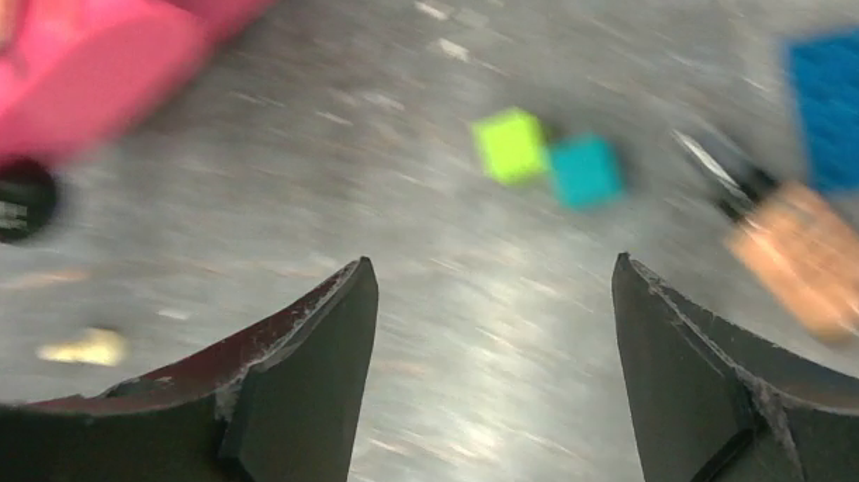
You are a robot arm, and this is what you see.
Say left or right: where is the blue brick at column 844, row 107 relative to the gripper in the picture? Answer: right
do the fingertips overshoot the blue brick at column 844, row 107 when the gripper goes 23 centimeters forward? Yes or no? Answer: yes
